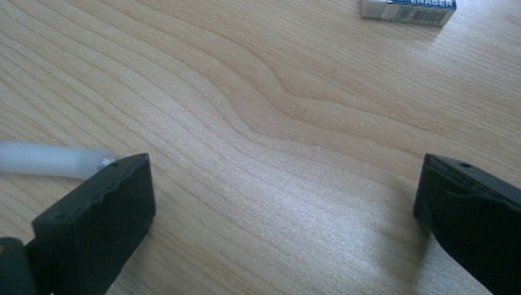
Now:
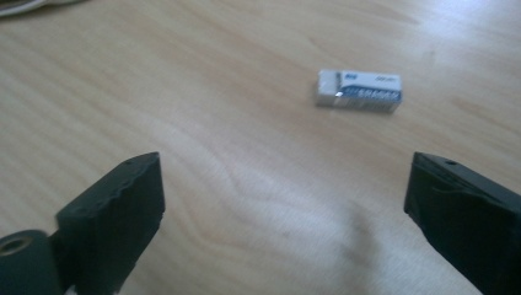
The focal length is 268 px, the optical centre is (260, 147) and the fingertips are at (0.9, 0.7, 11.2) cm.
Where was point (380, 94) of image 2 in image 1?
[434, 0]
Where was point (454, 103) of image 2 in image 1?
[509, 20]
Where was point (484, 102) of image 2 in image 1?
out of view
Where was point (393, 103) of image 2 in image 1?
[446, 13]
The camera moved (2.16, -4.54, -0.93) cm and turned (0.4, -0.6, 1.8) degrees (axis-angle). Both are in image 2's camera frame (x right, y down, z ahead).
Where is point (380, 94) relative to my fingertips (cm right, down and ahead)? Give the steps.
Same point in image 1: (434, 0)
Lens distortion: small
With the camera's turn undone = (434, 0) rotated by (-0.4, 0.6, -1.8) degrees = (433, -4)
Parallax in y = -4 - 94 = -98 px
Pixels from centre = -4 - 147 = -151 px
Depth = (focal length · move down - pixels from centre · move ahead) / parallax = (268 · (-4.54) - (-151) · (-0.93)) / (-98) = (-1216.72 - 140.43) / (-98) = -1357.15 / (-98) = 13.8 cm
Right of the camera = (x - centre x) · depth / focal length = (380 - 260) · 13.8 / 268 = 6.2 cm
Down from the camera = (y - centre y) · depth / focal length = (94 - 147) · 13.8 / 268 = -2.7 cm
From the fingertips = (right, down, depth) - fingertips = (6.2, -2.7, 13.8) - (0.9, 0.7, 11.2) = (5.3, -3.4, 2.6) cm
If I closed now, would that point be between the fingertips? no
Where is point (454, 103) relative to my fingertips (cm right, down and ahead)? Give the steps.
Same point in image 1: (509, 20)
Lens distortion: small
With the camera's turn undone = (509, 20) rotated by (-0.4, 0.6, -1.8) degrees = (509, 13)
Parallax in y = 13 - 103 = -90 px
Pixels from centre = 13 - 147 = -134 px
Depth = (focal length · move down - pixels from centre · move ahead) / parallax = (268 · (-4.54) - (-134) · (-0.93)) / (-90) = (-1216.72 - 124.62) / (-90) = -1341.34 / (-90) = 14.9 cm
Right of the camera = (x - centre x) · depth / focal length = (454 - 260) · 14.9 / 268 = 10.8 cm
Down from the camera = (y - centre y) · depth / focal length = (103 - 147) · 14.9 / 268 = -2.4 cm
From the fingertips = (right, down, depth) - fingertips = (10.8, -2.4, 14.9) - (0.9, 0.7, 11.2) = (9.9, -3.1, 3.7) cm
If I closed now, would that point be between the fingertips? no
